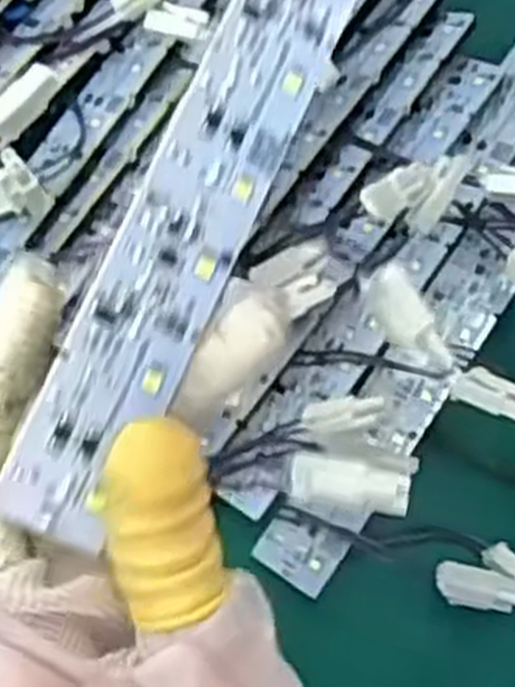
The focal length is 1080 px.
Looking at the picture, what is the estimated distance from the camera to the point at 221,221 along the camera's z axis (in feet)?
0.67

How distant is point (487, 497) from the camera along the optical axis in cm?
35.6

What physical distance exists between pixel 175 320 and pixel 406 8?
8.48 inches

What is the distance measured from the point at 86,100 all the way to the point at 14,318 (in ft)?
0.62

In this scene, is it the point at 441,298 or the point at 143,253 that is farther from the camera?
the point at 441,298

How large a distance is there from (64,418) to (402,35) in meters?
0.23

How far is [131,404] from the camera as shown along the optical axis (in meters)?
0.20

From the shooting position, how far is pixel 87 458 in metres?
0.19

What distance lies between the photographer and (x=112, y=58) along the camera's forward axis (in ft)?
1.19

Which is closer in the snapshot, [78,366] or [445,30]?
[78,366]

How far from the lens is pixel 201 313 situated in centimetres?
20.3

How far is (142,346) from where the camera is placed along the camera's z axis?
197mm

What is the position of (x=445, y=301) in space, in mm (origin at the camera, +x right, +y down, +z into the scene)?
(62, -14, 360)

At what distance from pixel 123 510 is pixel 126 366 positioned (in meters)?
0.03

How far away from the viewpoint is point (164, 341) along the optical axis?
20.0 cm

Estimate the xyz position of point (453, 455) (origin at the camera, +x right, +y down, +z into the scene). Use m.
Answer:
(0.064, 0.036, 0.359)

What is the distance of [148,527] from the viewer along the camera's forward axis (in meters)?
0.19

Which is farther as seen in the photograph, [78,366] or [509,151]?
[509,151]

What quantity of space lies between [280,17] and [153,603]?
112 mm

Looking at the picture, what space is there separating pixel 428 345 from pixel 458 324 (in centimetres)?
11.4

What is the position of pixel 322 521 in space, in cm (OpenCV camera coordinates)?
(2.0, 5.6, 34.6)
